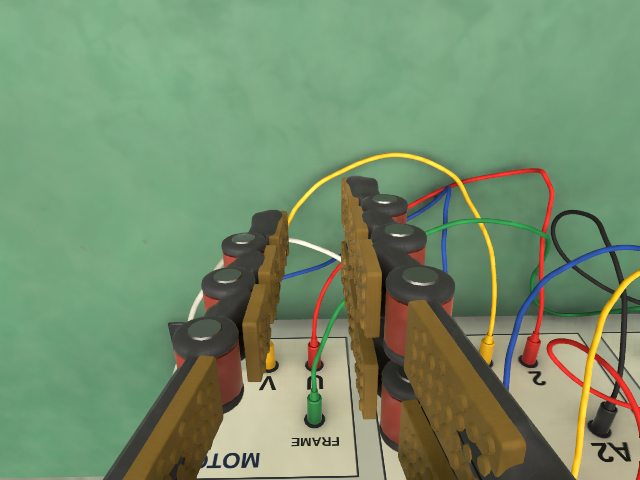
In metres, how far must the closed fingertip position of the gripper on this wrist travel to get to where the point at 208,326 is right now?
0.07

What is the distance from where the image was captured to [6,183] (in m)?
0.44

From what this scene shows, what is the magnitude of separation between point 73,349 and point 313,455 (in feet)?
1.09

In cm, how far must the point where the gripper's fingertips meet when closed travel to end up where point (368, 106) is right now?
27.5

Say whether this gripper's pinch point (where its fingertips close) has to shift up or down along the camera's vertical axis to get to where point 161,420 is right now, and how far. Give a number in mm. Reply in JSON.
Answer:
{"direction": "down", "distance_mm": 28}

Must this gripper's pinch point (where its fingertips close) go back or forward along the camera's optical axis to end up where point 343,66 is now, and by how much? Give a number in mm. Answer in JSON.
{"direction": "forward", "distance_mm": 225}

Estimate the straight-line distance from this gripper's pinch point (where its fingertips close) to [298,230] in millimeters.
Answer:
306

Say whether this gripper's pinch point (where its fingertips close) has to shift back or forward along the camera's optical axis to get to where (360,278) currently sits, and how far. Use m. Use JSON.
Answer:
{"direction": "back", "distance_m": 0.055}

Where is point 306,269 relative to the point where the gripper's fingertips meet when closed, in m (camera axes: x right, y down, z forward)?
(-0.011, 0.024, 0.283)

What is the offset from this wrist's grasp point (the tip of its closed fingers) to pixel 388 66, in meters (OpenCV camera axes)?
(0.059, -0.150, 0.226)

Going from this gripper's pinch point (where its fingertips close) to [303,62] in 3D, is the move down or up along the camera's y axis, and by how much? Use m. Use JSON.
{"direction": "up", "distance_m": 0.152}

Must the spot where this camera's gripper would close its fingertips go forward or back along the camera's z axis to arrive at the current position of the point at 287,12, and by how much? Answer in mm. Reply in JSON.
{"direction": "forward", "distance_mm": 204}

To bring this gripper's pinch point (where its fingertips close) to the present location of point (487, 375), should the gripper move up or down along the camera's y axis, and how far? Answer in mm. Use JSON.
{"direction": "down", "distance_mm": 17}

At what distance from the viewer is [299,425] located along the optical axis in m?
0.41

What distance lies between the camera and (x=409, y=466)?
0.335 feet

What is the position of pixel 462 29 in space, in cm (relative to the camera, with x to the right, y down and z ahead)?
(11.5, -17.0, 38.0)

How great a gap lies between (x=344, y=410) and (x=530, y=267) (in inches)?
9.78

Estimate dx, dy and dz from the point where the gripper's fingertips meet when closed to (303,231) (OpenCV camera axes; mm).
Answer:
(-15, -13, 306)

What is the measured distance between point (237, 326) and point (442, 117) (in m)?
0.35

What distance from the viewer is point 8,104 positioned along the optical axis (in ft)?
1.33
